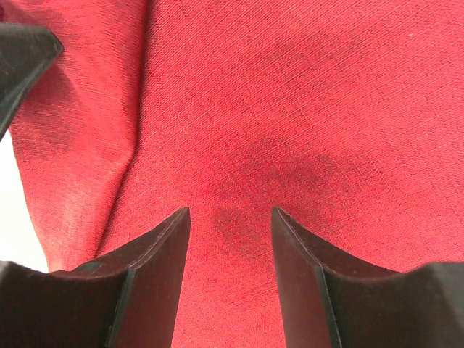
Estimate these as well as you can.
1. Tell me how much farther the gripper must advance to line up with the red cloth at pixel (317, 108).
The red cloth is 0.039m ahead.
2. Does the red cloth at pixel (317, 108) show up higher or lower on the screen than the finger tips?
The red cloth at pixel (317, 108) is higher in the picture.
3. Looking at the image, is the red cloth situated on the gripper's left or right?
Going by the photo, right.
